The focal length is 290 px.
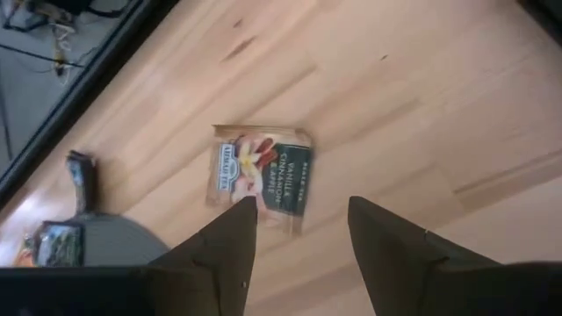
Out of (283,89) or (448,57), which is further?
(283,89)

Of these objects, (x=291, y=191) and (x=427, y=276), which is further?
(x=291, y=191)

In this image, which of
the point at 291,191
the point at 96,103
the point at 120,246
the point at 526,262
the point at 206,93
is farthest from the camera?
the point at 96,103

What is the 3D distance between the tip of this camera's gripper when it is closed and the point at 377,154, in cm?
6.8

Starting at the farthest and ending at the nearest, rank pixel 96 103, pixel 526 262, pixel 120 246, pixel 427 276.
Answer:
1. pixel 96 103
2. pixel 120 246
3. pixel 526 262
4. pixel 427 276

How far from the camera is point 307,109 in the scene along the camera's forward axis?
0.179 metres

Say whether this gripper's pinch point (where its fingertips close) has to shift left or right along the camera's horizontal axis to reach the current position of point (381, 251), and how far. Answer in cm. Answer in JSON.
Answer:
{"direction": "right", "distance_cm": 1.9}

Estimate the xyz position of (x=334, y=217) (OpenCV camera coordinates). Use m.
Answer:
(0.033, 0.033, 0.167)

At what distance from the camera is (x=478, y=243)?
0.430ft

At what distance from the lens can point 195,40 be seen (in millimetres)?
234

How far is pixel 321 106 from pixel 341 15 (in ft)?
0.184

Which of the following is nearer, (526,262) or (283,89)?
(526,262)

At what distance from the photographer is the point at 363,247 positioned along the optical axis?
0.305 feet

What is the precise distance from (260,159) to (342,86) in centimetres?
7.1

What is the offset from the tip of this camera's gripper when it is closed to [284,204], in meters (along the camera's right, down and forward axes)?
(-0.007, 0.010, 0.075)

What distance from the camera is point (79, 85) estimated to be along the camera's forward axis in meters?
0.294

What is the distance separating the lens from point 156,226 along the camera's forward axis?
246 mm

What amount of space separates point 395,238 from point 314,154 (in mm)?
105

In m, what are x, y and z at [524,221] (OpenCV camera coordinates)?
(0.108, 0.027, 0.123)

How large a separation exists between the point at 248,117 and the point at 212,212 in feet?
0.252

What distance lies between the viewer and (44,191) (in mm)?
358

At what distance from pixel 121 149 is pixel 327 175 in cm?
21.4

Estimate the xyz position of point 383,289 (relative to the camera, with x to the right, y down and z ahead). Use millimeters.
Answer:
(30, 36, 80)

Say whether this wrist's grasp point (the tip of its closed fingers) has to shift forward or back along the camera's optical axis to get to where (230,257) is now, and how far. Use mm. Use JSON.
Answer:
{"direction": "back", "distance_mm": 44}

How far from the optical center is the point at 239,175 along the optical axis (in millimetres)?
203

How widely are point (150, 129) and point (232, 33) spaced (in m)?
0.114

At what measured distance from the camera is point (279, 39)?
193 mm
